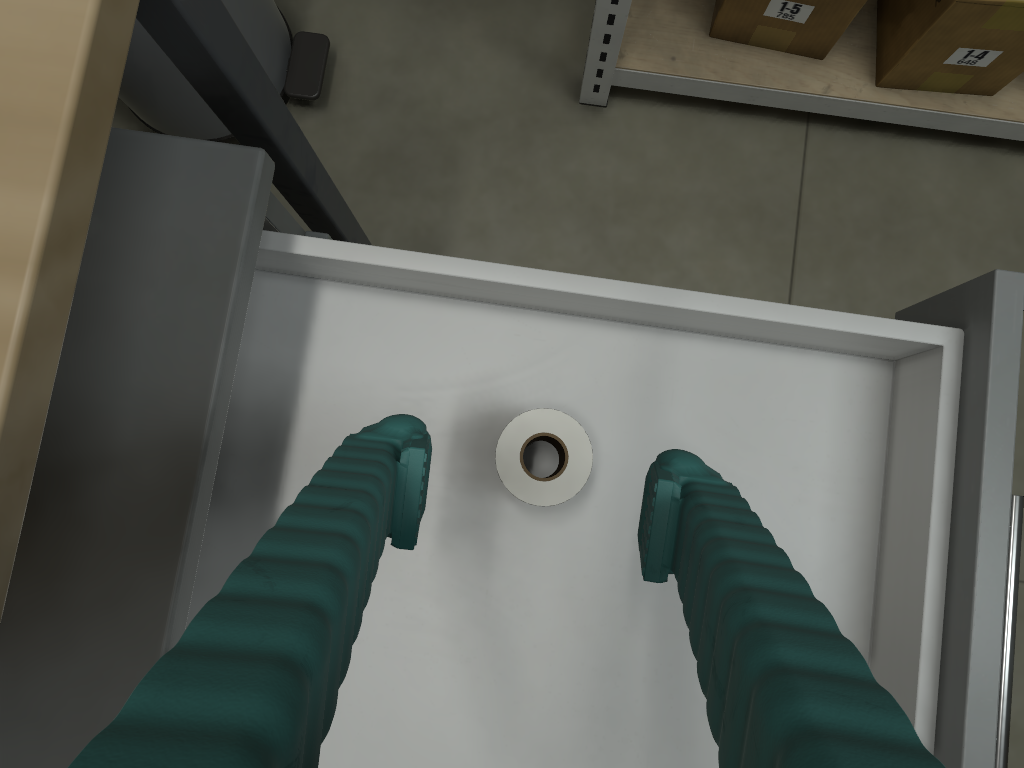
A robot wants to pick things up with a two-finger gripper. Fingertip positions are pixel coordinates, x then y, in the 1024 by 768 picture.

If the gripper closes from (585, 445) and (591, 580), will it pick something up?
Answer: No

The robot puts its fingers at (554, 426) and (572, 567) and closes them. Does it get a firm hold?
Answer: No

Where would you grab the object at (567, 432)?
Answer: [[508, 405], [578, 510]]

